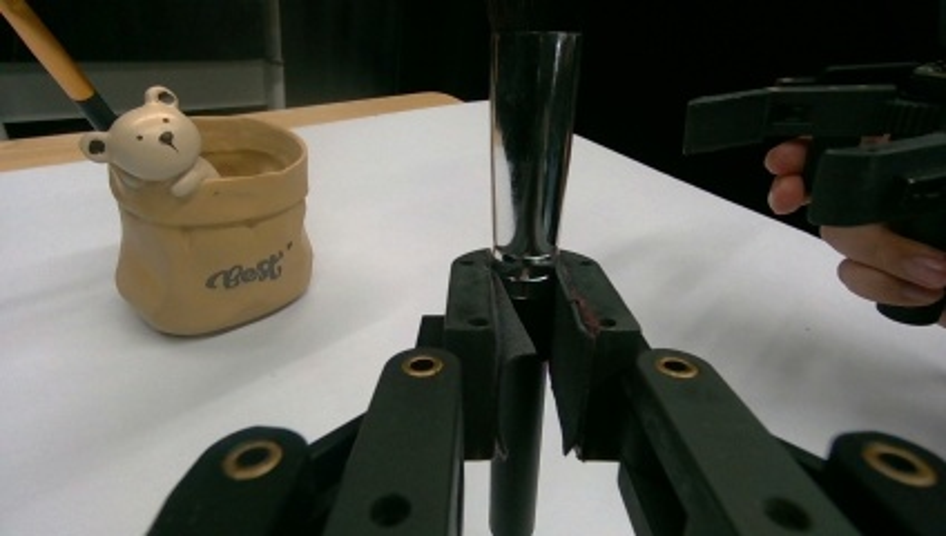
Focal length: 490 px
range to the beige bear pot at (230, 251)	20.1 centimetres
